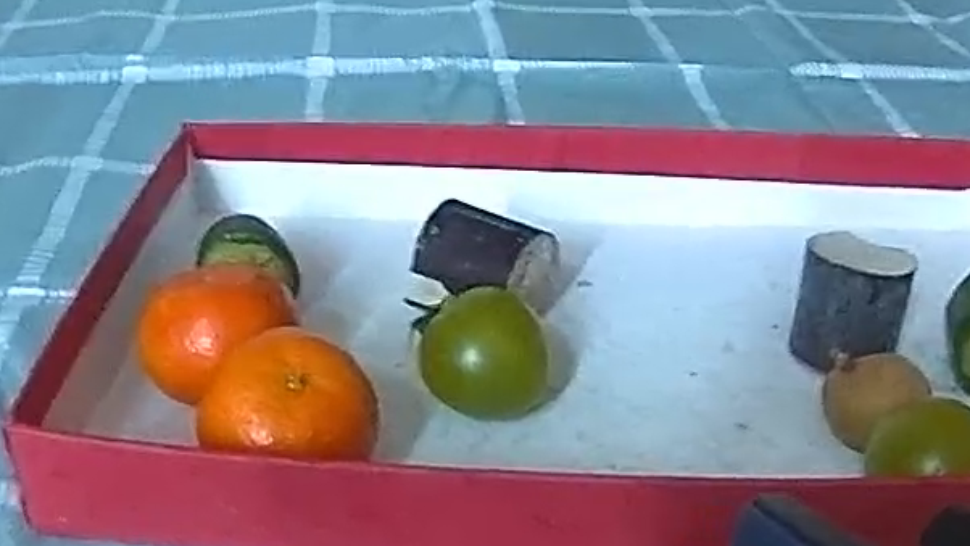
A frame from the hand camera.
- Viewing this image upside down (turned, not mirrored), which side of the green tomato at (482, 350) is the small brown fruit at (867, 387) on, right or left?
= left
- If the aim is to nudge the small brown fruit at (867, 387) so it ends up further from the green tomato at (482, 350), should the gripper contact the small brown fruit at (867, 387) on its right or left side from the camera's perspective?
= left
